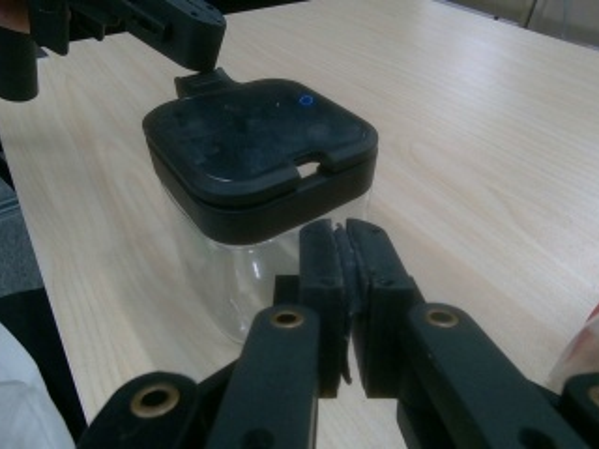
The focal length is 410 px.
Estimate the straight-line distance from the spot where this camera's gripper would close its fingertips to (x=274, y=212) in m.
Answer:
0.027

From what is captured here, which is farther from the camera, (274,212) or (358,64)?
(358,64)

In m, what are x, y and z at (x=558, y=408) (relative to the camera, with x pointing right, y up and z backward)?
(0.036, -0.025, -0.056)

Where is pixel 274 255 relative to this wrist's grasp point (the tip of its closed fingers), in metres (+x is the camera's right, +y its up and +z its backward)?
(-0.018, -0.004, -0.028)

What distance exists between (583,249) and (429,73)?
248 millimetres

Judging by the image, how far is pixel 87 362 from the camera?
0.177m

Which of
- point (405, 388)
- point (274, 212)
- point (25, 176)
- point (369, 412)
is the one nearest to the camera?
point (405, 388)

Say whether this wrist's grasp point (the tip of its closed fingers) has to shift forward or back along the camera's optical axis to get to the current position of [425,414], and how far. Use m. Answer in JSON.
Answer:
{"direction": "back", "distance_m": 0.045}

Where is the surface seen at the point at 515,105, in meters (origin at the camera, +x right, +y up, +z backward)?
(0.195, 0.107, -0.364)

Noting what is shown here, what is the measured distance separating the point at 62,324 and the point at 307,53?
0.365m

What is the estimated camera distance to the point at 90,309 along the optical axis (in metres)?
0.197

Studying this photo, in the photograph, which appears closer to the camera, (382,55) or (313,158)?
(313,158)

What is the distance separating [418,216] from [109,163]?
21.3 centimetres

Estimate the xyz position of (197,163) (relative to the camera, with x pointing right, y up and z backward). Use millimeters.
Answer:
(-33, 20, -132)

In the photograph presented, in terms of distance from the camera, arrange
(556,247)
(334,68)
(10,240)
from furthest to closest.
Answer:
1. (10,240)
2. (334,68)
3. (556,247)

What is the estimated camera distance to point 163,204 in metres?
0.256

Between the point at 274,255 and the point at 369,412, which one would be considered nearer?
the point at 274,255

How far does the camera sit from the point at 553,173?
289 mm

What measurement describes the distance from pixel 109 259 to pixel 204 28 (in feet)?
0.429

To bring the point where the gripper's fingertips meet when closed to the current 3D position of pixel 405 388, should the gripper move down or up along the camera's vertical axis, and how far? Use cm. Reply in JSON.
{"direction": "down", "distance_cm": 2.3}

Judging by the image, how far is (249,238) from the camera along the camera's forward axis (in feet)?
0.439

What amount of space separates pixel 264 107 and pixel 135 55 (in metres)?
0.341

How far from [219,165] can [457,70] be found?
14.60 inches

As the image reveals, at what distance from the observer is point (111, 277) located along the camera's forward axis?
21.2cm

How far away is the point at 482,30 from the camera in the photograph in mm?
505

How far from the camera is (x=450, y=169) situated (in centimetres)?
29.0

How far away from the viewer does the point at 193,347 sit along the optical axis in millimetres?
184
